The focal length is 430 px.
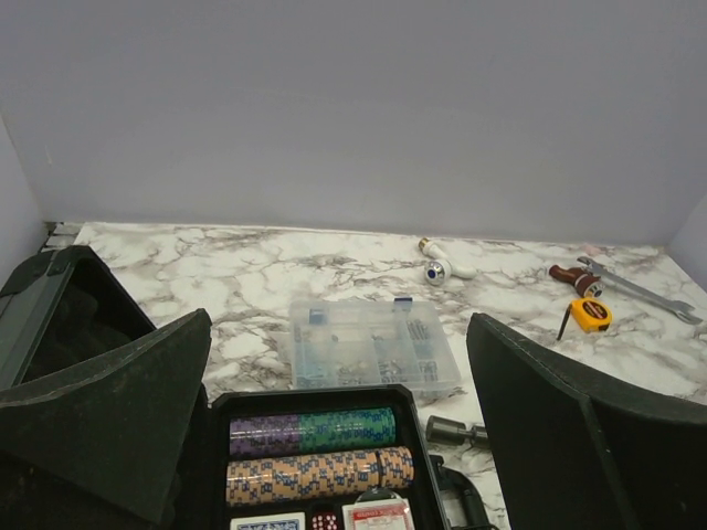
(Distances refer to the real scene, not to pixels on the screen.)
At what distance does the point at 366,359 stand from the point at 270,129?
36.4cm

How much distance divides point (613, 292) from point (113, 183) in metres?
0.857

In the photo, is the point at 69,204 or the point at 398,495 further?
the point at 69,204

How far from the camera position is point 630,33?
1.987ft

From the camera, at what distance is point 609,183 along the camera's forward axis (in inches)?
30.68

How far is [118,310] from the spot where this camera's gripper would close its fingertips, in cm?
26.3

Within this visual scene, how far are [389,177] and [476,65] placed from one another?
8.20 inches

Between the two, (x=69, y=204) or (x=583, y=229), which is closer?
(x=69, y=204)

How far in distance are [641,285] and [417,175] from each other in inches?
18.54

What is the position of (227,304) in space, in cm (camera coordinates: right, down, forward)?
(-18.2, 4.7, 60.6)

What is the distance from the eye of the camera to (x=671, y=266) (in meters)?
0.853

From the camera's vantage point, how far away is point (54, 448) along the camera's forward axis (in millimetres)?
74

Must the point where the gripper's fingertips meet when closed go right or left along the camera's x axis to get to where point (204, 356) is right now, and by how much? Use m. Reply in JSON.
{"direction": "left", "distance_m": 0.045}

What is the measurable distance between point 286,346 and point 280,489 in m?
0.203

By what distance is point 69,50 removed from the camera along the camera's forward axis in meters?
0.539

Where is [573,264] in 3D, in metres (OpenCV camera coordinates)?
(0.408, -0.011, 0.807)

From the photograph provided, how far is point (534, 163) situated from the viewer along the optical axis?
0.731 m

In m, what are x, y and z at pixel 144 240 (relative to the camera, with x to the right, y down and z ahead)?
(-0.335, -0.048, 0.679)

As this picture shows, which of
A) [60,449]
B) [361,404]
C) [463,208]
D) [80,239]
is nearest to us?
[60,449]

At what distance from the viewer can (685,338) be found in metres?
0.700

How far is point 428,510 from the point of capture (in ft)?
1.314

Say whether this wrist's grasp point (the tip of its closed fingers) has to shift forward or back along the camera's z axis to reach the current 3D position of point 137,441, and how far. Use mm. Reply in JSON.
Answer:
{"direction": "back", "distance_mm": 47}

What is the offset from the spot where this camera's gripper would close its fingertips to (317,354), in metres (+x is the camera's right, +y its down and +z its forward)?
(-0.040, 0.082, 0.369)

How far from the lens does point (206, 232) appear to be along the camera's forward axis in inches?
28.19

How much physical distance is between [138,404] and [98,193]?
68.7 centimetres

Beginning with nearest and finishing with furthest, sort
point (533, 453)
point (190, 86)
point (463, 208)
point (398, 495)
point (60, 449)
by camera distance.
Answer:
1. point (60, 449)
2. point (533, 453)
3. point (398, 495)
4. point (190, 86)
5. point (463, 208)
